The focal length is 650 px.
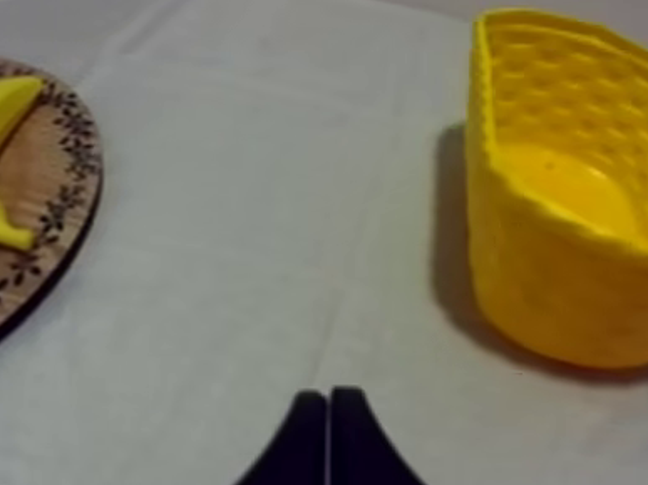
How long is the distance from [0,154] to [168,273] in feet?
0.486

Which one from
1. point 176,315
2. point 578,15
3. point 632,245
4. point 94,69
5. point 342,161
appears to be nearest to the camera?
point 632,245

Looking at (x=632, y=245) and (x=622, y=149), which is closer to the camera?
(x=632, y=245)

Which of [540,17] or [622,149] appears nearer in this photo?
[540,17]

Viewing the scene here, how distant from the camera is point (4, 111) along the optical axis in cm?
37.4

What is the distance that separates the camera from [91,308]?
1.038 feet

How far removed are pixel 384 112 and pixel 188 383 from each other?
0.261 meters

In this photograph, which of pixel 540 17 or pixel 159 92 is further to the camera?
pixel 159 92

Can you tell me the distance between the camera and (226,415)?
286mm

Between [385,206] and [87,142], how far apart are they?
19.1 cm

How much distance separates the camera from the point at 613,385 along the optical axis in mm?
328

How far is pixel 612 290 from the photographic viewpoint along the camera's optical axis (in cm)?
26.9

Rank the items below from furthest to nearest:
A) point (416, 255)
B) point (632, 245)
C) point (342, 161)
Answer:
point (342, 161), point (416, 255), point (632, 245)

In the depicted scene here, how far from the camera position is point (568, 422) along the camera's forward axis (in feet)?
1.009

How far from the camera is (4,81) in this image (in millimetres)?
386

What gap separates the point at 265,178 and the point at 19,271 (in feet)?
0.530

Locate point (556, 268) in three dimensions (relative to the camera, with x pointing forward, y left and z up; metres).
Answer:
(0.275, -0.102, -0.011)

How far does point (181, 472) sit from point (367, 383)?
0.326ft

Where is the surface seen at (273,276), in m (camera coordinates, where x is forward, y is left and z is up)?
(0.348, 0.027, -0.018)

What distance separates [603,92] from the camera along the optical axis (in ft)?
1.395

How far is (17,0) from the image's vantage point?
529 mm

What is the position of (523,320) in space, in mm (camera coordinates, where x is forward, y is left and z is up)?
(315, -100, -39)

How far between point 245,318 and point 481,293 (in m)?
0.123
